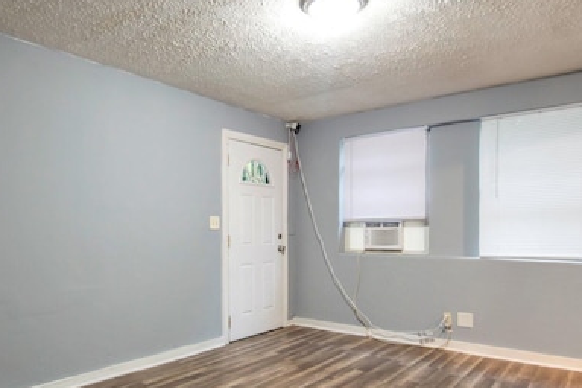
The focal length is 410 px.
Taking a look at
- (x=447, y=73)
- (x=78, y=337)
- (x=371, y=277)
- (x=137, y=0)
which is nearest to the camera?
(x=137, y=0)

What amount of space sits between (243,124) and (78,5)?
240cm

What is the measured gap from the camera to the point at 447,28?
118 inches

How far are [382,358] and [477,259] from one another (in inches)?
53.1

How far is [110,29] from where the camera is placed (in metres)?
2.78

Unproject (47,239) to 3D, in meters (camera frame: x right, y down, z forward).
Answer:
(-1.82, 0.34, 2.90)

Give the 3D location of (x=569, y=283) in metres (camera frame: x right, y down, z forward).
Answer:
(2.38, 0.79, 3.78)

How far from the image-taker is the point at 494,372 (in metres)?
3.59

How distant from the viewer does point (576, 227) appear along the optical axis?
3858 mm

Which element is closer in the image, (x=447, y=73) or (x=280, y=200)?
(x=447, y=73)

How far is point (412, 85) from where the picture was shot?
416 centimetres

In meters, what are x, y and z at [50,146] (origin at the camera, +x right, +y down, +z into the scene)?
(-1.81, -0.35, 2.99)

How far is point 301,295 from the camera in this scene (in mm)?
5264

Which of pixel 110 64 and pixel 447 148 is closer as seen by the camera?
pixel 110 64

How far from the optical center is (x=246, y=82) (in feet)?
12.8

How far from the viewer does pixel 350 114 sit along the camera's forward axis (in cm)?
511

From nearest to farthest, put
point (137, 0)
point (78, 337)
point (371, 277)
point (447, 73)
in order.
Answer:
1. point (137, 0)
2. point (78, 337)
3. point (447, 73)
4. point (371, 277)

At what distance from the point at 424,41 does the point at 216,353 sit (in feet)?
10.6

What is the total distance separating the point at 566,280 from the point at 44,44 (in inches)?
183

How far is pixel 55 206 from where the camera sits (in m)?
2.97

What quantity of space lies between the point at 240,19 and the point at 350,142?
2.66 meters

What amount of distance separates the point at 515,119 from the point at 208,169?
2.97 metres
